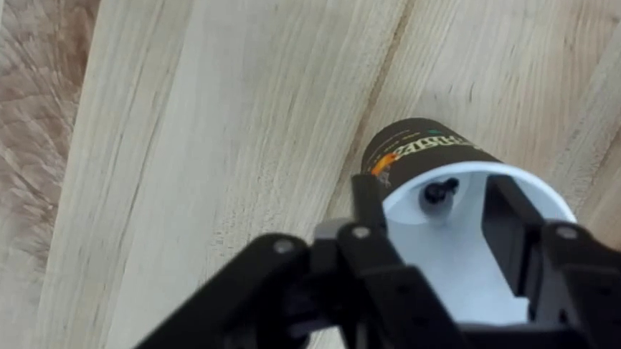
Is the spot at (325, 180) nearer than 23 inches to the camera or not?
yes

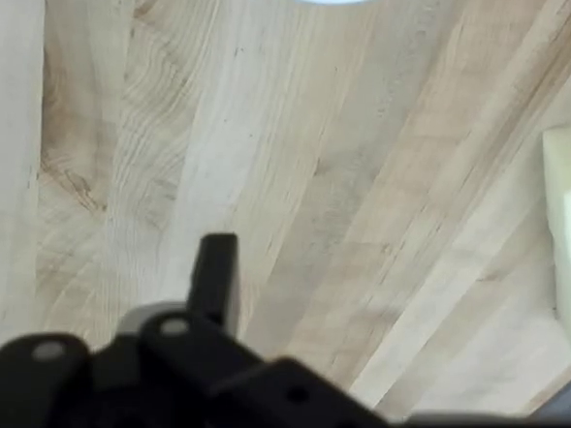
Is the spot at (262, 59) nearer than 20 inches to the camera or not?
yes

